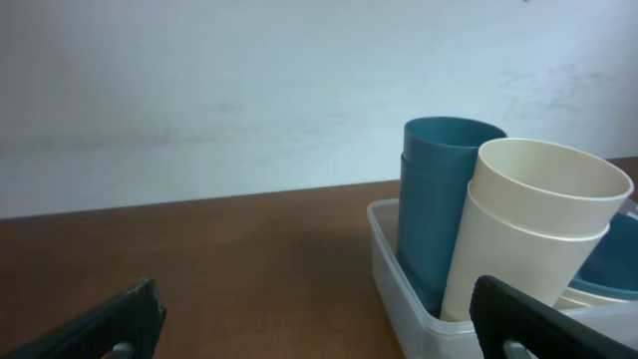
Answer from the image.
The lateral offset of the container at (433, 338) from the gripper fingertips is nine centimetres to the right.
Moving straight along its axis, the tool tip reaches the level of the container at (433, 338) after nine centimetres.
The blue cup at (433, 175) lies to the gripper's right.
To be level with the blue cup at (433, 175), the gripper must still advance eighteen centimetres.
